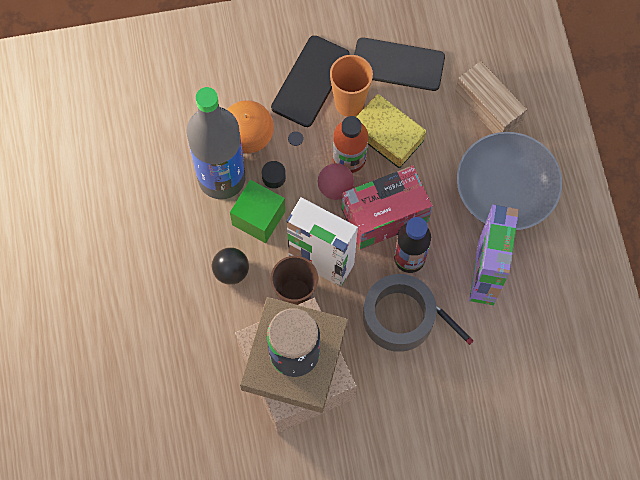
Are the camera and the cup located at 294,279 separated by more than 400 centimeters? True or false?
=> False
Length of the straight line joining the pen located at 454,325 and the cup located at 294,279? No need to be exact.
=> Around 25 centimeters
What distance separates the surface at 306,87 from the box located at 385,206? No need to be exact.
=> Around 27 centimeters
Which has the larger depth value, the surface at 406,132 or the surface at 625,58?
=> The surface at 625,58
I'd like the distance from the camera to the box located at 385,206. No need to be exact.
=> Around 195 centimeters
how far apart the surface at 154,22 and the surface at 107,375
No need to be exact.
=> Around 59 centimeters
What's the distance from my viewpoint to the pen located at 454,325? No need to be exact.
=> Around 196 centimeters
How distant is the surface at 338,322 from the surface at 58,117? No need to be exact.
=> Around 59 centimeters
